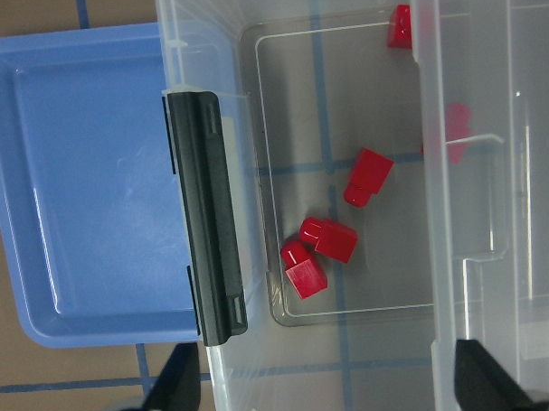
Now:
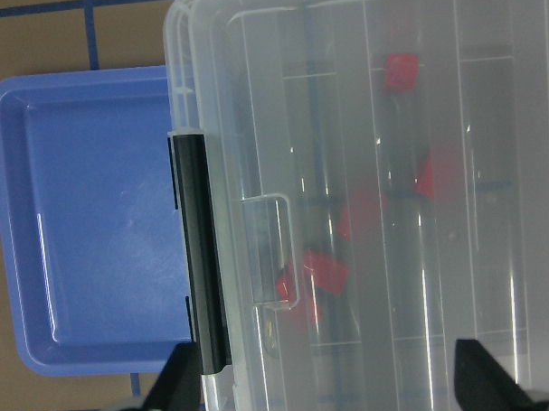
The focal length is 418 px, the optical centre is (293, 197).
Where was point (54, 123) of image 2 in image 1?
[45, 87]
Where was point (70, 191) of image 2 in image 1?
[66, 159]
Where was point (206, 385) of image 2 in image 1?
[211, 356]
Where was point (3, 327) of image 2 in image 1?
[5, 299]
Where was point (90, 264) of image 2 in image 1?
[90, 234]
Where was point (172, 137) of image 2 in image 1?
[166, 96]
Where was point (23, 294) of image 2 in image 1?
[23, 266]
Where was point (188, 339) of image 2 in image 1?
[193, 309]
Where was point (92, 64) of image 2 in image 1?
[82, 22]
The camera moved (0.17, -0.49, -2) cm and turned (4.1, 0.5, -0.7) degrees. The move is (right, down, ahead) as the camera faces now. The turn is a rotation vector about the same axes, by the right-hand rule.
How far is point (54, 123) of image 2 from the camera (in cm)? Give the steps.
In image 1: (45, 87)
Lens distortion: small
Without the rotation = (45, 87) rotated by (-4.1, -0.5, 0.7) degrees = (45, 115)
Shift in x = 45 − 54 = -9 px, too small to triangulate
Depth ≈ 46.7 cm
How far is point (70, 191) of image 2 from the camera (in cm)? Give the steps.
In image 1: (66, 159)
Lens distortion: small
Without the rotation = (66, 159) rotated by (-4.1, -0.5, 0.7) degrees = (63, 186)
Shift in x = 63 − 70 = -7 px, too small to triangulate
Depth ≈ 47.4 cm
